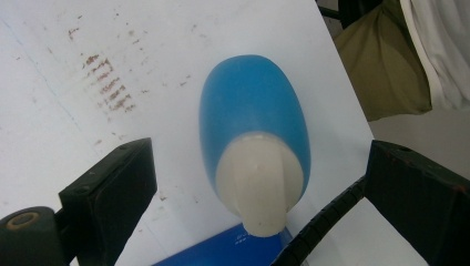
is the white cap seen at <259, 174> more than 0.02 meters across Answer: yes
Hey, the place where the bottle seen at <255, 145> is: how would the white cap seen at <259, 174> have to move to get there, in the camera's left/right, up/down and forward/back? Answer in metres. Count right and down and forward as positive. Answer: [0.00, -0.01, 0.01]
